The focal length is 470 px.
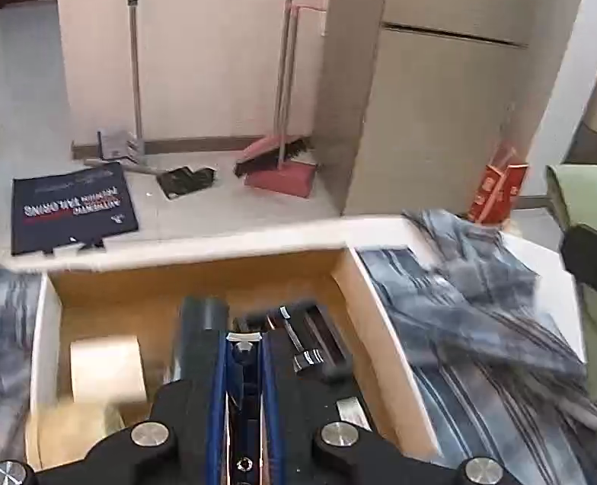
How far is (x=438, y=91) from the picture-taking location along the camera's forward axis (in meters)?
1.306

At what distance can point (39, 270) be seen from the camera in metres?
0.361

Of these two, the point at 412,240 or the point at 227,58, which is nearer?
the point at 412,240

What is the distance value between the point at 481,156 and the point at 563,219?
149.8cm

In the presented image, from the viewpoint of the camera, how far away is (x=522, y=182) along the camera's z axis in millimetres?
1676

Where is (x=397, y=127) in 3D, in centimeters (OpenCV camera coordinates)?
(30.7, -34.4, 137.2)

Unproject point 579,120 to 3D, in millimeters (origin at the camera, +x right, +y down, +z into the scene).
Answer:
(1152, -470, 1605)

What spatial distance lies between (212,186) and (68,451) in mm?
1516

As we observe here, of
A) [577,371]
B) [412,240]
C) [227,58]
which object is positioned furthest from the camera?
[227,58]

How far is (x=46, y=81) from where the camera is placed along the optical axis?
2161 mm

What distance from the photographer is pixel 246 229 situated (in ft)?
5.008

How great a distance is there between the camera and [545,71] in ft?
4.833

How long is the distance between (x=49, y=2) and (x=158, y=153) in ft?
9.481

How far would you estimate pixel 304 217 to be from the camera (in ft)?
5.289

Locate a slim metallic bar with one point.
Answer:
(244, 459)

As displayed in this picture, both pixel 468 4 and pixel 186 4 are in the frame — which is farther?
pixel 186 4

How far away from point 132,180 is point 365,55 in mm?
943

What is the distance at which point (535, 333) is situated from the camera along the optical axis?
1.152ft
